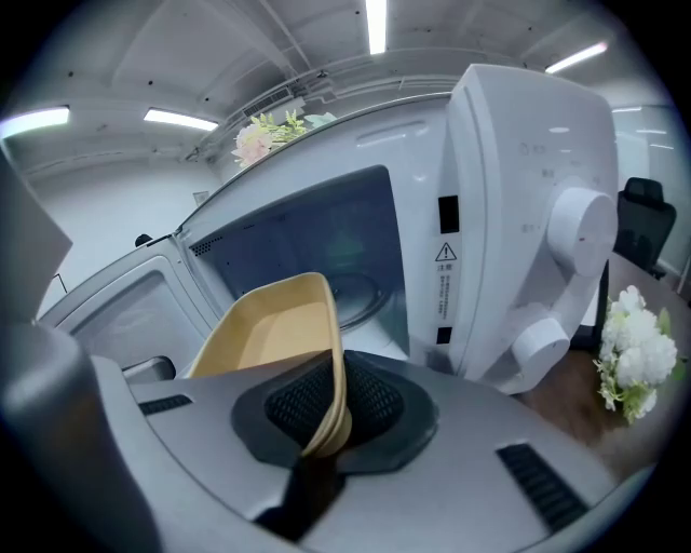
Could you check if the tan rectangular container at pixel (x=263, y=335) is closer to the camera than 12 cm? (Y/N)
N
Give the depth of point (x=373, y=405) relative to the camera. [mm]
74
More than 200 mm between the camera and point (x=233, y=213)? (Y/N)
N
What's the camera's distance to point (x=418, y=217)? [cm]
9.3
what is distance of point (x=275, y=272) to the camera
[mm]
393
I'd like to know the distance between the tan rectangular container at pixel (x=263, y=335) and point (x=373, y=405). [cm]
13.3
